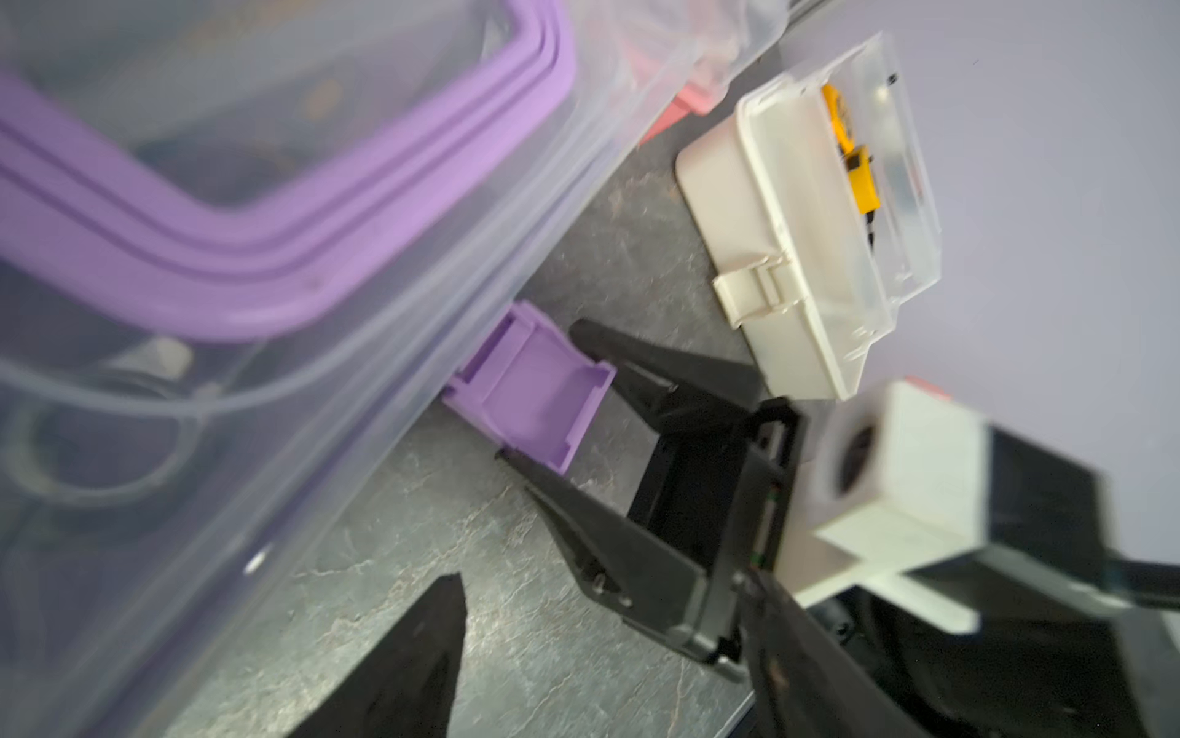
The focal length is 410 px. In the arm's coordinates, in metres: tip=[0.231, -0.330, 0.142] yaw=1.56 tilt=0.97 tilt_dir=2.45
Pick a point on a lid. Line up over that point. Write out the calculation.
Lid: at (231, 249)
Where the gripper would land: (402, 534)
Offset right in the image: about -0.073 m
Offset up in the image: about 0.058 m
Image right, in the arm's axes = (cos(yaw), sin(yaw)) = (cos(1.56), sin(1.56)) = (0.011, 1.000)
Image up, in the arm's axes = (-sin(yaw), cos(yaw)) = (-1.000, 0.011)
Move = offset right * image right + offset up * image up = -0.073 * (0.011, 1.000) + 0.058 * (-1.000, 0.011) = (-0.059, -0.072) m
Target = tip + move = (0.231, -0.330) + (-0.059, -0.072) = (0.172, -0.402) m
Distance to move = sqrt((-0.059)^2 + (-0.072)^2) = 0.093 m
Lined up before the move (within 0.02 m)? 0.093 >= 0.02, so no
